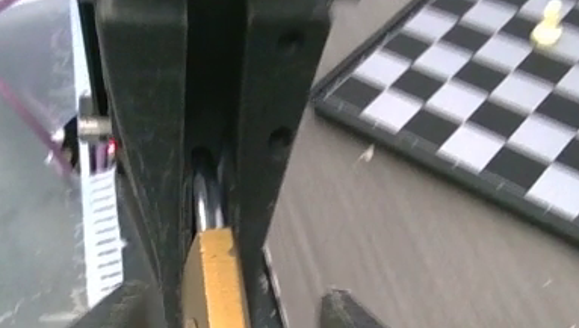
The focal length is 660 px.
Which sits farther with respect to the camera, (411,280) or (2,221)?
(2,221)

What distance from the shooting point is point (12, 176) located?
54.6 centimetres

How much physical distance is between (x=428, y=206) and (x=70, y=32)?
41.5cm

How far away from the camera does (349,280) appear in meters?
0.449

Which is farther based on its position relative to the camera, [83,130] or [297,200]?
[297,200]

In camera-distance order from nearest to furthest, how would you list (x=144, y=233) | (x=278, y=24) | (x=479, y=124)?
(x=278, y=24) < (x=144, y=233) < (x=479, y=124)

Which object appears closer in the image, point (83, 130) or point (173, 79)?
point (173, 79)

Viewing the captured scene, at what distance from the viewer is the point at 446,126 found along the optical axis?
1.679 feet

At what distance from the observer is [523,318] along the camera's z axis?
41.9 cm

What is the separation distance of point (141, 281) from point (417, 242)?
7.85 inches

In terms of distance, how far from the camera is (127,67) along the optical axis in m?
0.168

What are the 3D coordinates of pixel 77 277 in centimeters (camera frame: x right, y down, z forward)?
(-15.7, 8.4, 47.0)

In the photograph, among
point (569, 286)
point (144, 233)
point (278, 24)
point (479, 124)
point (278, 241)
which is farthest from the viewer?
point (479, 124)

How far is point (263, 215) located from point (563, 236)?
31.1 cm

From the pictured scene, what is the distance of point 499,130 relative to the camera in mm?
503

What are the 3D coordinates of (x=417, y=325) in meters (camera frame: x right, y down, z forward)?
(0.083, 0.105, 0.422)

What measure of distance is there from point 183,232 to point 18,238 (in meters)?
0.357

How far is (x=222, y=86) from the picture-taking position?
7.56 inches

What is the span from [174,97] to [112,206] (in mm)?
358

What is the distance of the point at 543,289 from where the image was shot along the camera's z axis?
17.00 inches

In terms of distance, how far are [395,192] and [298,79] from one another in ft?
1.080

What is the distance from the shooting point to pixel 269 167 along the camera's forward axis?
194mm

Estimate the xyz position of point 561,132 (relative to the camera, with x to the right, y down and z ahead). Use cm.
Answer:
(19.8, -2.2, 49.5)
